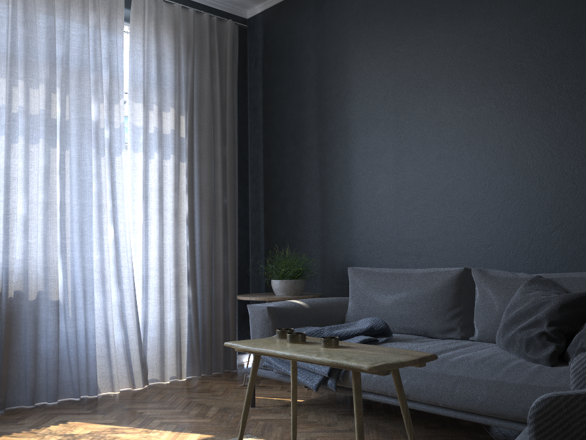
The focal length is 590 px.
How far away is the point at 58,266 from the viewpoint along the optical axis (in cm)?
374

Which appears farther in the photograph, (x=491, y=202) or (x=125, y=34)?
(x=125, y=34)

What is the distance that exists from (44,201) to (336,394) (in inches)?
86.4

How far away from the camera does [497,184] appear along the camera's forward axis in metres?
3.29

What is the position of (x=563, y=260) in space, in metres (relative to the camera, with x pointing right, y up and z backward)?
(1.39, -0.21, -2.99)

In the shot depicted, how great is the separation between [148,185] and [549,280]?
2.69 metres

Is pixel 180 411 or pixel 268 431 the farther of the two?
pixel 180 411

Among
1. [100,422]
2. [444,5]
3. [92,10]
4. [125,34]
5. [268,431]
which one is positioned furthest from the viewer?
[125,34]

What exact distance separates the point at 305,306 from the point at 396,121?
53.1 inches

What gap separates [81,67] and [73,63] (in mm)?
55

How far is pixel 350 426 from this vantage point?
2.97 metres

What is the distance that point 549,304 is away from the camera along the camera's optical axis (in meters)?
2.35

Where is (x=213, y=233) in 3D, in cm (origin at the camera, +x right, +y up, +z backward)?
(-61, -11, -452)

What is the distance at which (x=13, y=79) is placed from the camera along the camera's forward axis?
3590mm

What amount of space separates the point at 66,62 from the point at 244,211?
1819 millimetres

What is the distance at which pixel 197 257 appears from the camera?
173 inches

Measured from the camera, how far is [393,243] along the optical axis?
3823 mm

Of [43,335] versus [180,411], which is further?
[43,335]

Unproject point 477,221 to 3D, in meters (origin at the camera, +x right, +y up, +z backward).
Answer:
(1.07, -0.01, -3.37)

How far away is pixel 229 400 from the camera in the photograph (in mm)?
3583

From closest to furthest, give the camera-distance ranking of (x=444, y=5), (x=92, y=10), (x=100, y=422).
(x=100, y=422) < (x=444, y=5) < (x=92, y=10)

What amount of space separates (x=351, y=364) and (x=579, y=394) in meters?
0.71

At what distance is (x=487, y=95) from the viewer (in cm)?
335
